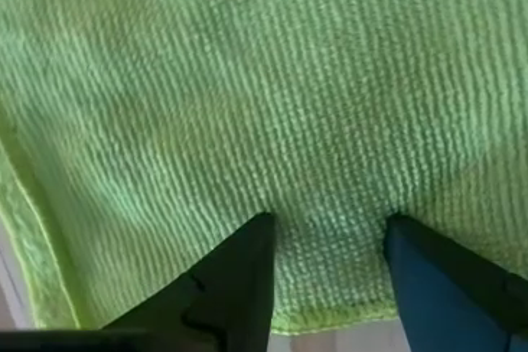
To bring the fingertips to the cloth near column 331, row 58, the gripper must move 4 millimetres to the left, 42 millimetres up and 4 millimetres back.
